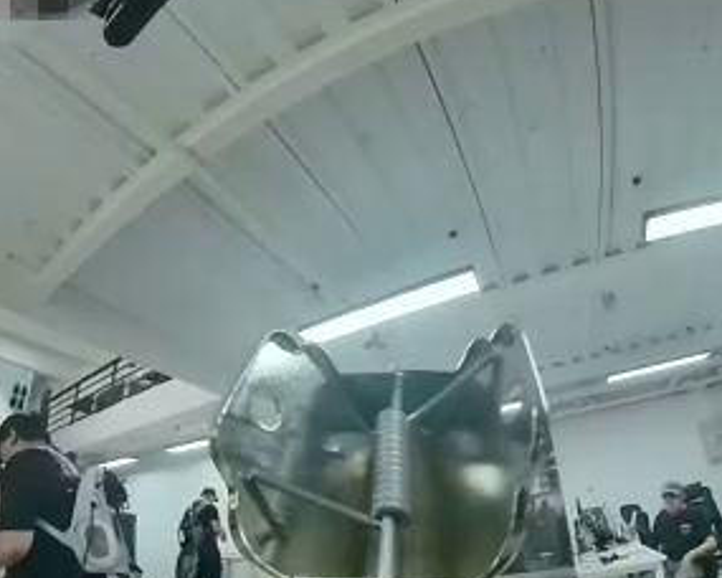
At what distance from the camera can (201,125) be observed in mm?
1722

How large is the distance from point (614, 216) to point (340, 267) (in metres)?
1.887

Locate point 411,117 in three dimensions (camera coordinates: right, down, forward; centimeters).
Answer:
(22.8, -82.6, 185.5)

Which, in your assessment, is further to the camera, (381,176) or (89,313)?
(89,313)

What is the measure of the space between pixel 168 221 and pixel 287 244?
0.731 m

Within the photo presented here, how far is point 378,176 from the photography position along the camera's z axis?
6.970 feet

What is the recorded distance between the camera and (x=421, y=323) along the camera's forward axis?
316.8 cm

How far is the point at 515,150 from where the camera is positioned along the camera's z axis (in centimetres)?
199.0

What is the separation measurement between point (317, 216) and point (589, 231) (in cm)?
179.9

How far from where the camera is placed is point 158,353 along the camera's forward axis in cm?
321.1

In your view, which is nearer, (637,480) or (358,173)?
(358,173)

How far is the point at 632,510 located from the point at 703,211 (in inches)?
154.48

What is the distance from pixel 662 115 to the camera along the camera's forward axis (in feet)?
5.606

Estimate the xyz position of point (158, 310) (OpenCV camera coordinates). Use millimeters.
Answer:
(-1616, 111, 2950)

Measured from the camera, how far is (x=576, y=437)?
474.0 cm

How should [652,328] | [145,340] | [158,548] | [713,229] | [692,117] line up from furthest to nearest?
[158,548] → [652,328] → [145,340] → [713,229] → [692,117]

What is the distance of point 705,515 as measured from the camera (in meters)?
1.956

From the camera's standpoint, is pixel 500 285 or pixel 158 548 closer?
pixel 500 285

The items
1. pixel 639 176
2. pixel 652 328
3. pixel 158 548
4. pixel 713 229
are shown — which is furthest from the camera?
pixel 158 548

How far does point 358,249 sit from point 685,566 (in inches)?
127.14

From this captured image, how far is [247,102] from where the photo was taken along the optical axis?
159.0cm

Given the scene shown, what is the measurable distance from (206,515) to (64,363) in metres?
4.699

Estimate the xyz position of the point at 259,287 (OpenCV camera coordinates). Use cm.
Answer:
(-74.2, -2.4, 284.6)
